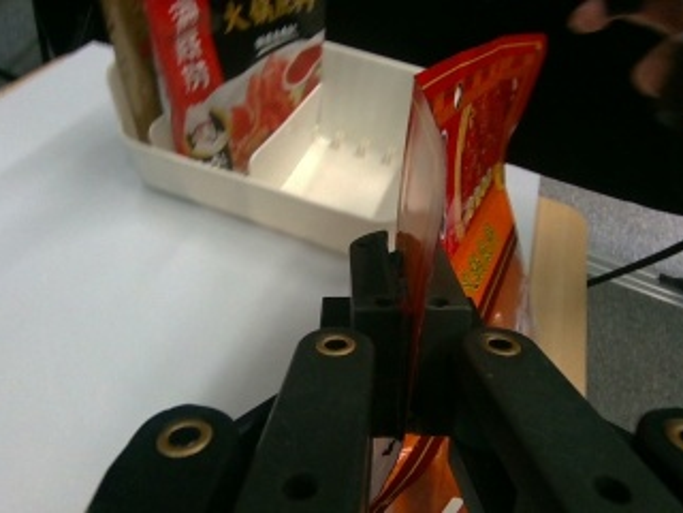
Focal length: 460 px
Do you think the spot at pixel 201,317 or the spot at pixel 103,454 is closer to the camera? The spot at pixel 103,454
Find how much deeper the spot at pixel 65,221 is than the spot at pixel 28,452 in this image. 10.4 centimeters
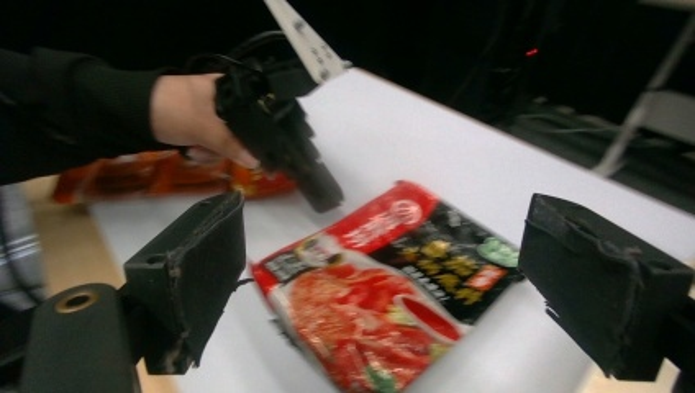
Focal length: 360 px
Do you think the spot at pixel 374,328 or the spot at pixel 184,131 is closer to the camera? The spot at pixel 374,328
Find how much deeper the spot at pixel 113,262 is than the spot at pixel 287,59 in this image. 6.3 centimeters
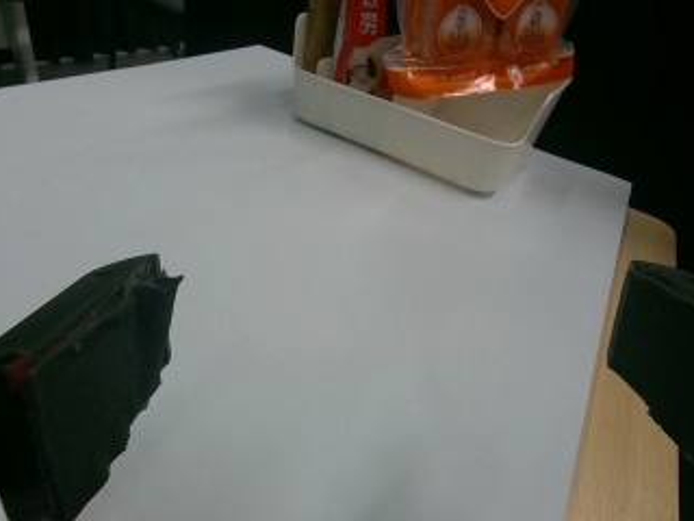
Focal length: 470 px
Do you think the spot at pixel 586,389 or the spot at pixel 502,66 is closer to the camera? The spot at pixel 586,389
